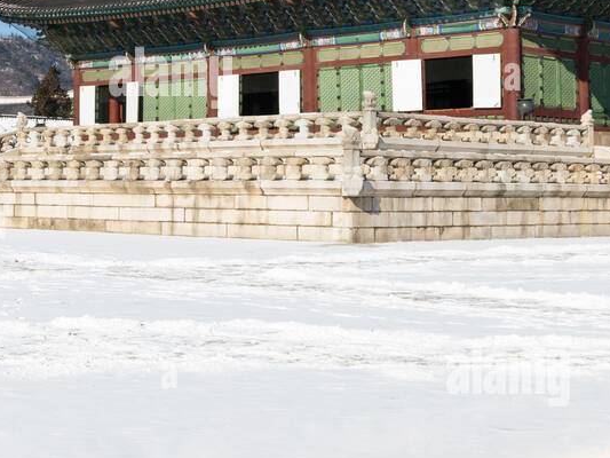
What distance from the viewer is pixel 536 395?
7.80 meters

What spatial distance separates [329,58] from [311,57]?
0.65m

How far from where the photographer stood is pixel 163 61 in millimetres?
39751

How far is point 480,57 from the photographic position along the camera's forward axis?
1268 inches

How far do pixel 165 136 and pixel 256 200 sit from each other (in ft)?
20.9

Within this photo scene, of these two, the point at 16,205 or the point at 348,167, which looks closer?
the point at 348,167

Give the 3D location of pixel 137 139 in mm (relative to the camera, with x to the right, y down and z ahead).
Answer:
(-4305, -2306, 28108)

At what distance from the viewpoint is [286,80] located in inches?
1438

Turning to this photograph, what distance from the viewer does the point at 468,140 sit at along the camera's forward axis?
26645 mm

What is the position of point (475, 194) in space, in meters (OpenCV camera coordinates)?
(3.62, -0.77, 24.21)

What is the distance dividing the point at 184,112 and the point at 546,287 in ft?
85.1

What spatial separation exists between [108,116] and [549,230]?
21.1 meters

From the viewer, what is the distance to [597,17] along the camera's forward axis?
34400 millimetres

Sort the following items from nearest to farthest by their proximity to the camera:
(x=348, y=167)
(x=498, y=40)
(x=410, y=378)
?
(x=410, y=378)
(x=348, y=167)
(x=498, y=40)

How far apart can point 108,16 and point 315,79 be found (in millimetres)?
8110

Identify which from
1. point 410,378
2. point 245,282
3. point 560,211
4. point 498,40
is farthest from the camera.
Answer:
point 498,40

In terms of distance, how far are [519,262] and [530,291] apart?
446 cm

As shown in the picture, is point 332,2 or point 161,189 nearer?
point 161,189

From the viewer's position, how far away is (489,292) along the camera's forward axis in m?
14.3

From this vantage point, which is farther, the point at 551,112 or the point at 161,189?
the point at 551,112

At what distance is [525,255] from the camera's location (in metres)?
20.2

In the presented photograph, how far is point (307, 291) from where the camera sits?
46.3 feet

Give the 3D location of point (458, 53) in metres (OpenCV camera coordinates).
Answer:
(4.48, -5.17, 32.71)
